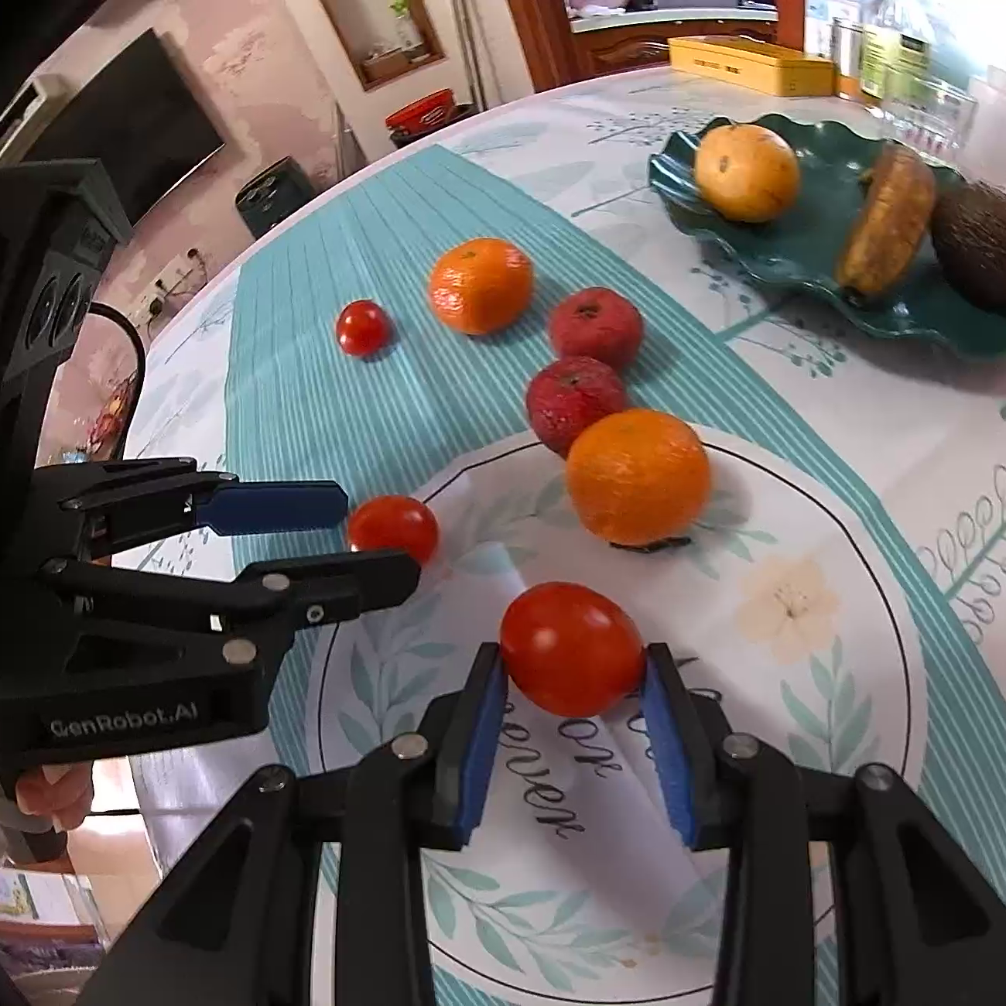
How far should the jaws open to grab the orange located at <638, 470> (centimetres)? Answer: about 3.8 centimetres
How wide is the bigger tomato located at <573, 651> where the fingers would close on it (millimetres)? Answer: about 32 millimetres
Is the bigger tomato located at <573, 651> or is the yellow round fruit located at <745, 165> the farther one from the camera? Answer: the yellow round fruit
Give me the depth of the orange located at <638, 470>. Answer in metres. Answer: about 0.119 metres
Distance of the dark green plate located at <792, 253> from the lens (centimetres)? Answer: about 17.7 centimetres
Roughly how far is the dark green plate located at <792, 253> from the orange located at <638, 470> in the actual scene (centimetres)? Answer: about 15.5 centimetres
